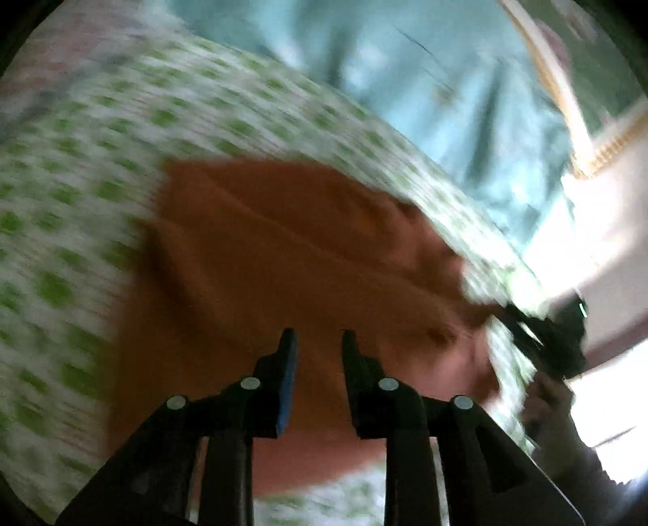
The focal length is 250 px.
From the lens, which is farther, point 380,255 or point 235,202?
point 380,255

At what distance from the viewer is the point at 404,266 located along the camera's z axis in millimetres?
294

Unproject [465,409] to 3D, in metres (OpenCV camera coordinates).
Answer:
(0.046, 0.044, 0.060)

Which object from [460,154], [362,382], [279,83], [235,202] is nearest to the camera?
[362,382]

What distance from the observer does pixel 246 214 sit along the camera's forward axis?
7.47 inches

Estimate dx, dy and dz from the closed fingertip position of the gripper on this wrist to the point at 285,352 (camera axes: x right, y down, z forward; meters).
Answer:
(-0.013, -0.002, -0.035)

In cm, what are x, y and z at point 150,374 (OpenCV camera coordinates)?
(-10.9, 6.6, 12.4)

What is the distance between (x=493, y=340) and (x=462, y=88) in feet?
1.512

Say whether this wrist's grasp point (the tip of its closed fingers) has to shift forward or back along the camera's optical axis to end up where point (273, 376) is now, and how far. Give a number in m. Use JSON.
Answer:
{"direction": "back", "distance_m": 0.050}

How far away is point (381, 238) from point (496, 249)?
0.392 m

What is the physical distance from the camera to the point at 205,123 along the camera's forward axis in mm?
205

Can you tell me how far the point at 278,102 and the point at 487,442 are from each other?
0.342m

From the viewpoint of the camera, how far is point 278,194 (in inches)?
8.39

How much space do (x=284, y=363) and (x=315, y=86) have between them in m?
0.345

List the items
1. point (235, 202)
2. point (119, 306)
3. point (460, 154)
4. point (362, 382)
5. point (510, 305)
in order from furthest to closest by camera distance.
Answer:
point (460, 154) → point (510, 305) → point (235, 202) → point (119, 306) → point (362, 382)

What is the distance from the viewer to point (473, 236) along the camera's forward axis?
1.462 ft

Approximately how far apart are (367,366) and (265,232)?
0.138 m

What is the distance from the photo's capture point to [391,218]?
0.969 ft

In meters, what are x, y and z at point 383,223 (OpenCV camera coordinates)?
(0.077, -0.057, 0.290)

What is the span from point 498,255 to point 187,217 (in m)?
0.618

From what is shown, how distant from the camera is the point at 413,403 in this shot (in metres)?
0.064

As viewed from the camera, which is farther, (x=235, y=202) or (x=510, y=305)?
(x=510, y=305)

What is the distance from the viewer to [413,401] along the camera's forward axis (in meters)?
0.065

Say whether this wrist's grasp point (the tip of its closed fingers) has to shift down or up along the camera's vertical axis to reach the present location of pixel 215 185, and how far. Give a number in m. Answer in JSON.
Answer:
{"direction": "up", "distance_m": 0.105}

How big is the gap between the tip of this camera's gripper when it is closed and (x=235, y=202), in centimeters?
12.7

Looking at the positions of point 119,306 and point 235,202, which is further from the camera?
point 235,202

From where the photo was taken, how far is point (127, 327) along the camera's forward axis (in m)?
0.126
